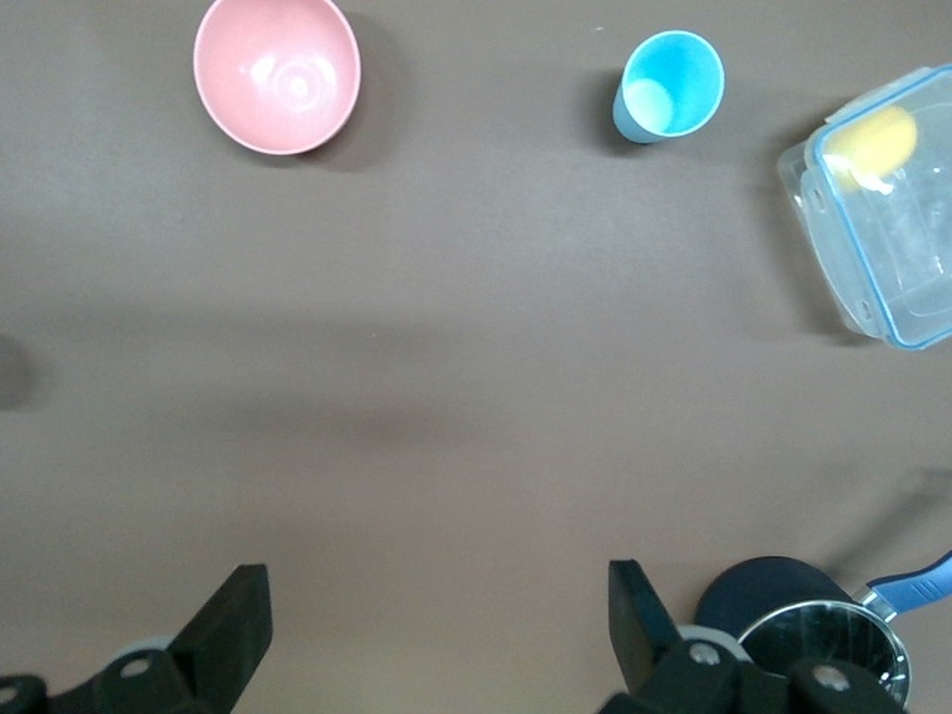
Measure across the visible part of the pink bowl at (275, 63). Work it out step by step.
Real size ≈ 13.2 cm
Opposite edges: (195, 77), (359, 77)
Apparent size = 359 − 195 = 164 px
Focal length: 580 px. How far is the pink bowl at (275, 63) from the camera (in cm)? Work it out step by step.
Depth = focal length × real size ÷ apparent size = 580 × 13.2 ÷ 164 = 46.7 cm
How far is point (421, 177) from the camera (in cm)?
52.8
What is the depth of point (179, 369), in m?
0.561
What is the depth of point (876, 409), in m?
0.565
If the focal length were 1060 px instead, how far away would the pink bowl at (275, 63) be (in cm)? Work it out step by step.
Depth = focal length × real size ÷ apparent size = 1060 × 13.2 ÷ 164 = 85.3 cm
